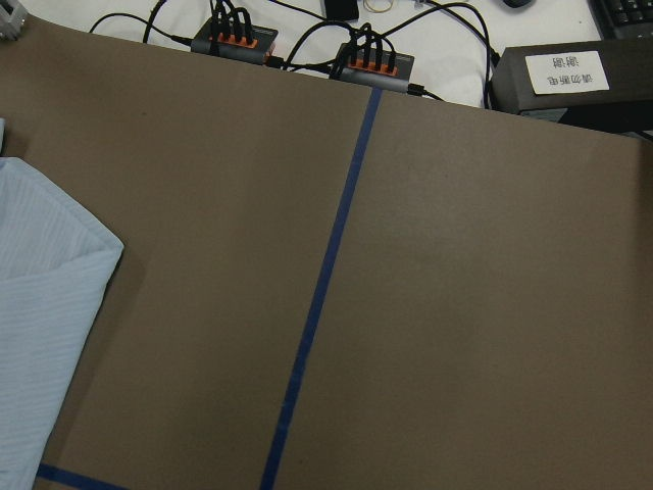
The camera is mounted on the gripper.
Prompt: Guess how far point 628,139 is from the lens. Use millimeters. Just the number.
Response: 442

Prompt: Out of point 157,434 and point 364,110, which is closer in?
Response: point 157,434

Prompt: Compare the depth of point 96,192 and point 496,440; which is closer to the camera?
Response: point 496,440

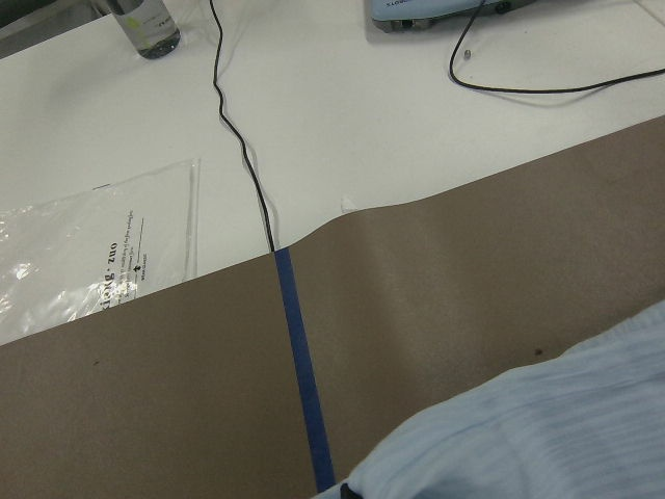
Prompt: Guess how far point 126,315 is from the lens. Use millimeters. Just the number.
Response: 327

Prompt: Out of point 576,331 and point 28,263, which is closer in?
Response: point 576,331

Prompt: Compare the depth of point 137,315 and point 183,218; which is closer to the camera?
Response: point 137,315

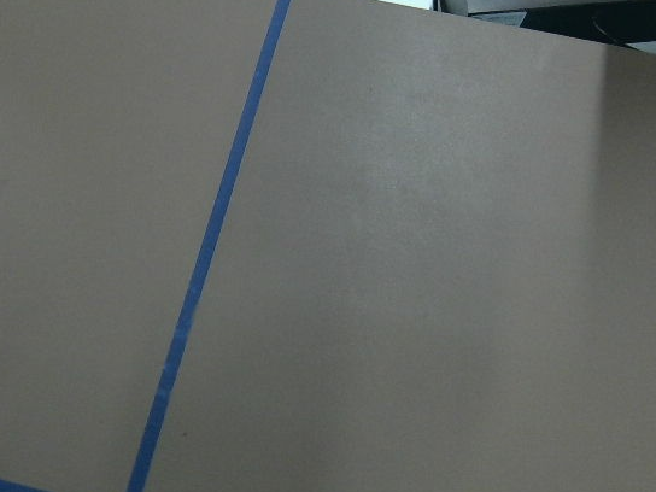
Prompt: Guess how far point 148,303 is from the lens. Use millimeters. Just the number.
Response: 376

